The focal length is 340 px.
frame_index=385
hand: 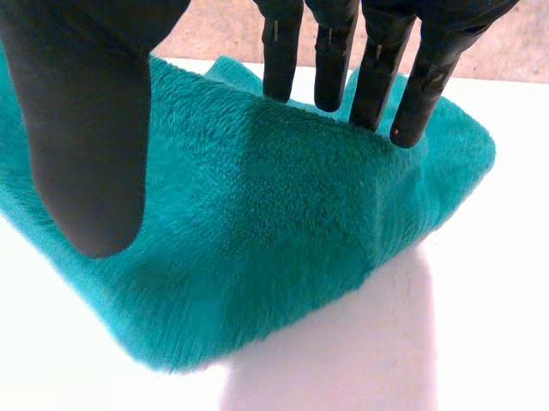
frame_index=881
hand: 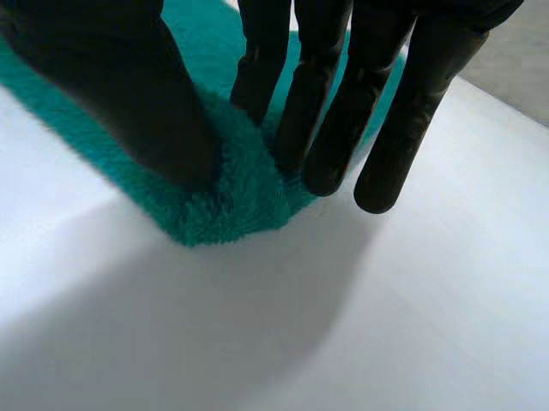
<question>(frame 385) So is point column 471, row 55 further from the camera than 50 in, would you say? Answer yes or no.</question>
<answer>no</answer>
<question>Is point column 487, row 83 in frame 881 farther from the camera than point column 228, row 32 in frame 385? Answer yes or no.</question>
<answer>no</answer>
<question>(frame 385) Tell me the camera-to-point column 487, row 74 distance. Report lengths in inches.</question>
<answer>23.3 in</answer>
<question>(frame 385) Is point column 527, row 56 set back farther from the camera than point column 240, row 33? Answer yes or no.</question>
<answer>no</answer>
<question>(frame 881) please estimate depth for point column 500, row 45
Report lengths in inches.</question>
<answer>20.2 in</answer>
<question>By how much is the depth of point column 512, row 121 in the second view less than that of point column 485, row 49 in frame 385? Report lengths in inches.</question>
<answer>4.0 in</answer>
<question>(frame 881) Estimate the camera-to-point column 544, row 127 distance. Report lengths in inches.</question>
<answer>19.8 in</answer>
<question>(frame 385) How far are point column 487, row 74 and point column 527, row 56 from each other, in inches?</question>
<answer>2.3 in</answer>
